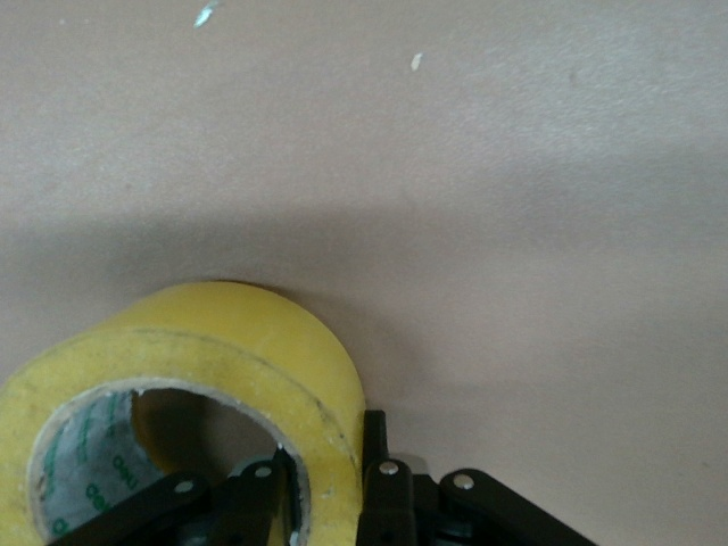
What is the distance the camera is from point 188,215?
14.7 centimetres

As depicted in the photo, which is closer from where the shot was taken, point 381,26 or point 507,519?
point 507,519

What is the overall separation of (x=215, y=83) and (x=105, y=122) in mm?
40

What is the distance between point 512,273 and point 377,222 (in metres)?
0.048

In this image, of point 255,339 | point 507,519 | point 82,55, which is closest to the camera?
point 507,519

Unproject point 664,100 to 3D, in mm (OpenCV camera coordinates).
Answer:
(90, -53, 132)

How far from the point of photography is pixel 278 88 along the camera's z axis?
0.138m

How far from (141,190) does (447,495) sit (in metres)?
0.132

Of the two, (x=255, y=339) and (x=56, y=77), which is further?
(x=56, y=77)

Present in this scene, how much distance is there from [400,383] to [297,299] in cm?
4.7

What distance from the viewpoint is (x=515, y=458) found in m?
0.157

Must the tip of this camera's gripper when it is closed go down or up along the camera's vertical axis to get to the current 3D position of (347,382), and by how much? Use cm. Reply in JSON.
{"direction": "up", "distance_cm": 2.5}

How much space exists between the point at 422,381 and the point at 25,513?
4.77 inches

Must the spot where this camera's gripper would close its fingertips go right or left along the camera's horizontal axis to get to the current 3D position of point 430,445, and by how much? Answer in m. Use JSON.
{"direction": "right", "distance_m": 0.034}

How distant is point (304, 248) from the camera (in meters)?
0.147

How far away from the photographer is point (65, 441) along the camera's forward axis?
0.416ft

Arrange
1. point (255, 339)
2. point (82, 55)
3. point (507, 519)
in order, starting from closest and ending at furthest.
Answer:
point (507, 519), point (255, 339), point (82, 55)

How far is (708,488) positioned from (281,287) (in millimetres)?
166

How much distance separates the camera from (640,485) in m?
0.156

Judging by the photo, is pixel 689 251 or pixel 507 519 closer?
pixel 507 519

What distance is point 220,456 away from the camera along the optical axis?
167 mm

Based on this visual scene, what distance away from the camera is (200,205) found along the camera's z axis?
147 millimetres

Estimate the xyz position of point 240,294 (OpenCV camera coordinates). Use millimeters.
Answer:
(-40, 6, 140)

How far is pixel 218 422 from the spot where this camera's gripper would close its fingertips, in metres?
0.045

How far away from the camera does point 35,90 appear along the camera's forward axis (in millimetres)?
143

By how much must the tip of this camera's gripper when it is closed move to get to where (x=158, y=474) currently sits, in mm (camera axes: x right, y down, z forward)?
(-67, 16, 0)

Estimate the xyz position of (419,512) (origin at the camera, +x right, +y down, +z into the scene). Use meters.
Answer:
(0.013, 0.057, 0.106)
